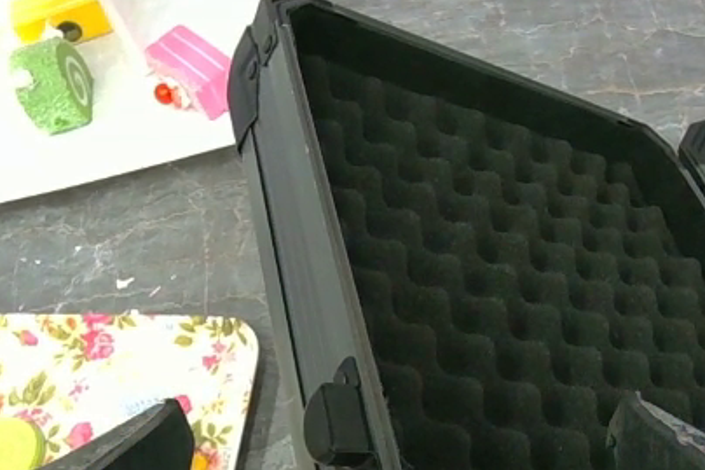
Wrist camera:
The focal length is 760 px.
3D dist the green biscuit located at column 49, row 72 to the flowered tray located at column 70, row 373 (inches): 8.1
